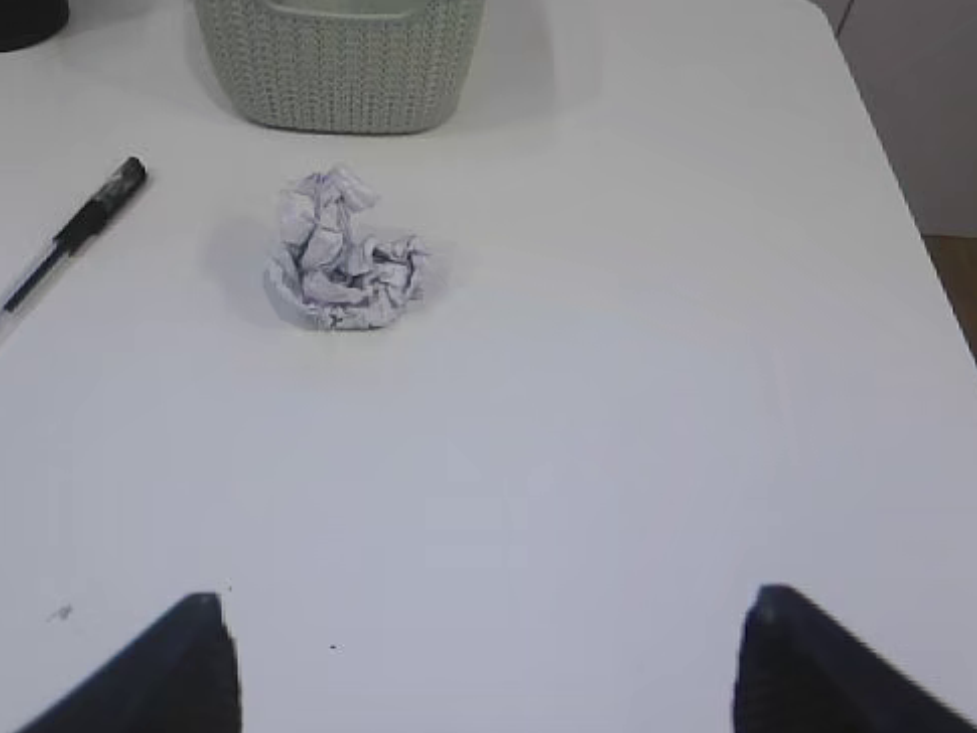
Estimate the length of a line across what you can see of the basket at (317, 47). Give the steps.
Real size ≈ 13.2 cm
Edges: (208, 50), (472, 50)
Apparent size = 472 − 208 = 264 px
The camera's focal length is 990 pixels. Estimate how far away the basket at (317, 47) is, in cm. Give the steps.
Distance from the camera = focal length × real size ÷ apparent size = 990 × 13.2 ÷ 264 = 49.5 cm
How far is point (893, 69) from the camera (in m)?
1.400
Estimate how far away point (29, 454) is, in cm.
38.7
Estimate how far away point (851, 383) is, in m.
0.457
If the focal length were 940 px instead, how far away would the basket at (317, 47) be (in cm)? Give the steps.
Distance from the camera = focal length × real size ÷ apparent size = 940 × 13.2 ÷ 264 = 47.0 cm
